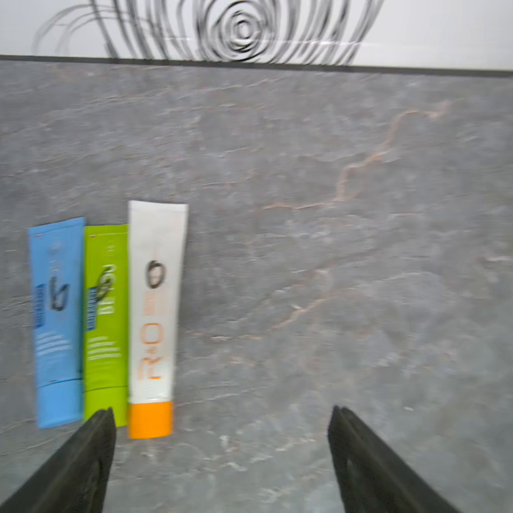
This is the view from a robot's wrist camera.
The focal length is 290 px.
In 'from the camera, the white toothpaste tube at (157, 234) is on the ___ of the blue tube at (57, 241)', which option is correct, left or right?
Right

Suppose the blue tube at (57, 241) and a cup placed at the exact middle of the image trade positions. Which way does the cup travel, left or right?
Left

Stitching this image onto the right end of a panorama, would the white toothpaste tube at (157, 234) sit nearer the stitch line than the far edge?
Yes

